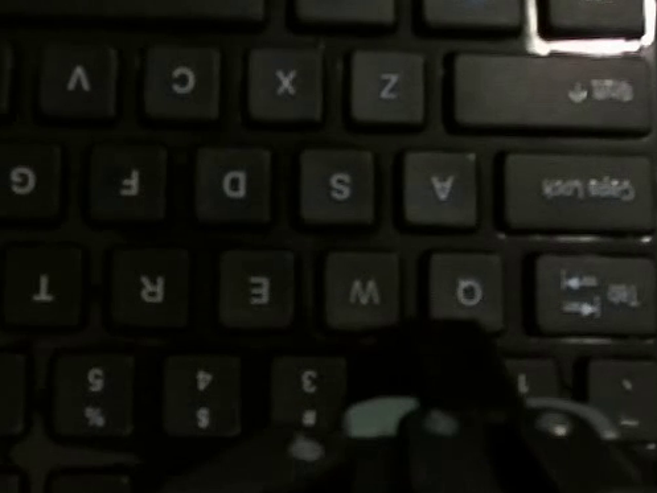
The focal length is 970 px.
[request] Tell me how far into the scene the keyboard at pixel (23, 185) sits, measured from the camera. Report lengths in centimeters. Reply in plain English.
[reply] In this image, the depth of the keyboard at pixel (23, 185) is roughly 17.1 cm.
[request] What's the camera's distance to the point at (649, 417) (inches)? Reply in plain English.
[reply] The point at (649, 417) appears at a camera distance of 7.0 in.
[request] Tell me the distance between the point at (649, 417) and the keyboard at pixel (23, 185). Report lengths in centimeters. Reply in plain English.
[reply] Straight-line distance, the point at (649, 417) to the keyboard at pixel (23, 185): 12.0 cm.
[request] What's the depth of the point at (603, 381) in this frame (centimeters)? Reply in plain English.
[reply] The distance from the camera to the point at (603, 381) is 17.7 cm.
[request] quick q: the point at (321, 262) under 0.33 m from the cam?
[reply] Yes
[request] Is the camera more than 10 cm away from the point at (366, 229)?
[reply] Yes
